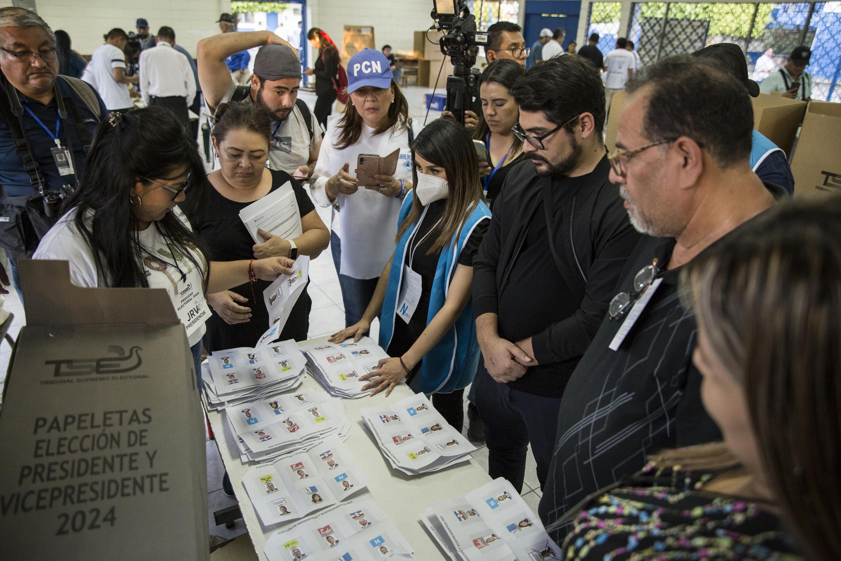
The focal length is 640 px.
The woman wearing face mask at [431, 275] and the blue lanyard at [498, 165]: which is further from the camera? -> the blue lanyard
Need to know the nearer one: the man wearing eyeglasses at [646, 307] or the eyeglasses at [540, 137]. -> the man wearing eyeglasses
